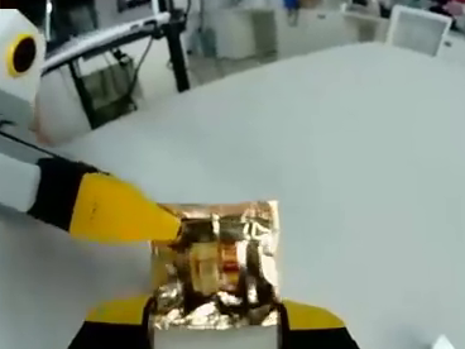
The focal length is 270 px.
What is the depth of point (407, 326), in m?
0.100
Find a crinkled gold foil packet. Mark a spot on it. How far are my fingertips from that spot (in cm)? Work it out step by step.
Where the fingertips would meet: at (239, 286), depth ≈ 12.8 cm
Crinkled gold foil packet: at (215, 276), depth ≈ 11.4 cm
Forward = object depth - fingertip depth = 11.4 - 12.8 = -1.4 cm
Right of the fingertips ≈ -1.2 cm
Down from the fingertips ≈ -1.1 cm
Straight-line distance = √(forward² + right² + down²) = √((-1.4)² + (-1.2)² + (-1.1)²) = 2.1 cm
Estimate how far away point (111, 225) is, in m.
0.100
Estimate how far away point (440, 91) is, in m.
0.340
